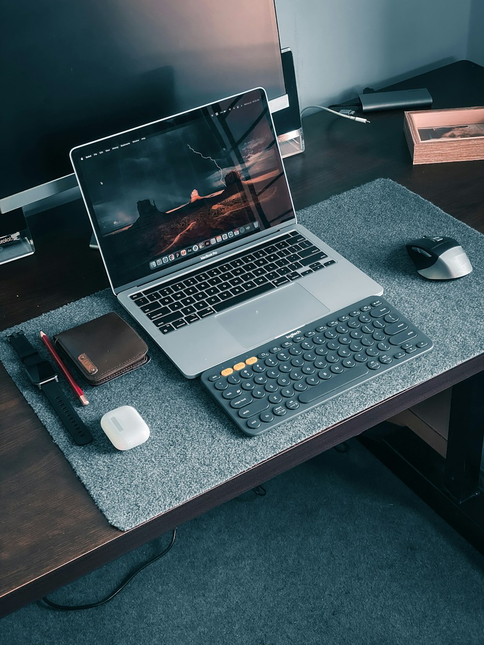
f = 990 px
the black cable on floor at pixel (x=115, y=591) depth: 1.7 metres
the brown leather wallet at pixel (x=103, y=348) width, estimated: 0.1 metres
width of the macbook pro laptop at pixel (x=210, y=232) in scene: 0.3 metres
